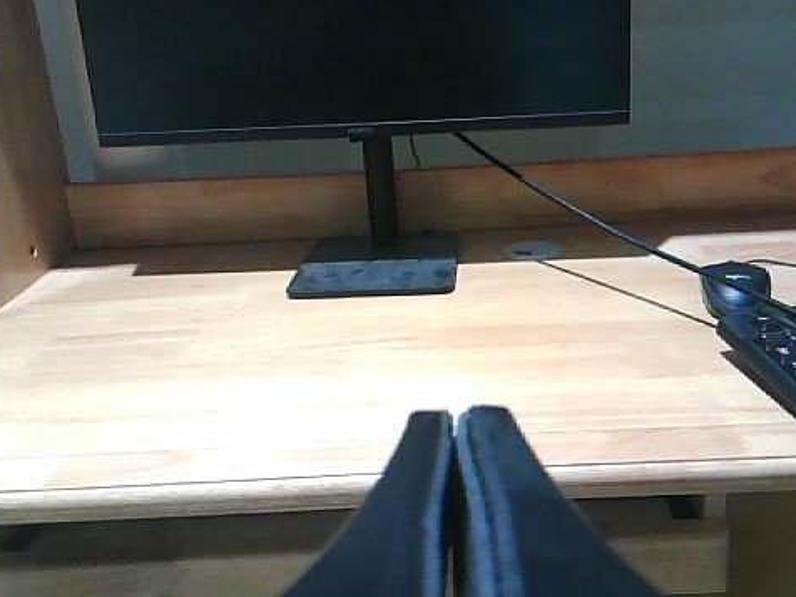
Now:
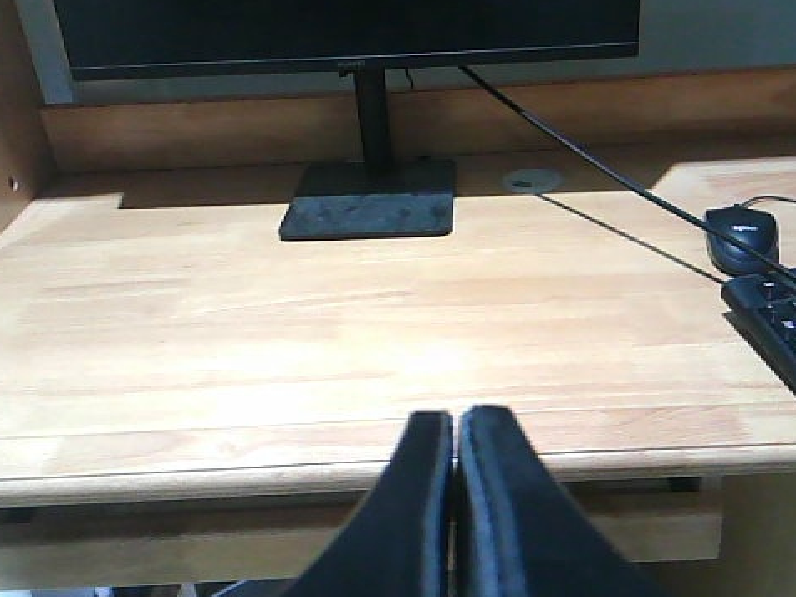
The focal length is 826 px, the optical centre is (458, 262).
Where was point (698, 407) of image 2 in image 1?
[697, 427]
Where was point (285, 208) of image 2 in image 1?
[293, 272]
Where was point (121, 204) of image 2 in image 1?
[135, 272]
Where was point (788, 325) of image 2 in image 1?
[783, 351]
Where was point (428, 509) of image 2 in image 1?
moved
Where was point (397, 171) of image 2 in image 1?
[402, 242]
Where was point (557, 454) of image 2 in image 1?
[557, 466]
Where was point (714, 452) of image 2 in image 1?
[715, 464]
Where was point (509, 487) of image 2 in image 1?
on the gripper
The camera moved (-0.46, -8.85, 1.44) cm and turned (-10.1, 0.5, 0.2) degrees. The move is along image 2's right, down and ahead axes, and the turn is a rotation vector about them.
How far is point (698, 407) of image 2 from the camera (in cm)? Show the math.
In image 1: (697, 427)
Lens distortion: small
With the camera's turn undone = (697, 427) rotated by (10.1, -0.5, -0.2) degrees = (685, 278)
Shift in y = 278 - 407 = -129 px
Pixels from centre = 278 - 262 = 16 px
Depth = (focal length * move down - pixels from centre * move ahead) / shift = (826 * (-8.85) - 16 * 1.44) / (-129) = (-7310.1 - 23.04) / (-129) = -7333.14 / (-129) = 56.8 cm
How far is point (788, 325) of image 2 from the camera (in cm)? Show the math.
In image 1: (783, 351)
Lens distortion: small
With the camera's turn undone = (783, 351) rotated by (10.1, -0.5, -0.2) degrees = (774, 204)
Shift in y = 204 - 325 = -121 px
Pixels from centre = 204 - 262 = -58 px
Depth = (focal length * move down - pixels from centre * move ahead) / shift = (826 * (-8.85) - (-58) * 1.44) / (-121) = (-7310.1 - (-83.52)) / (-121) = -7226.58 / (-121) = 59.7 cm
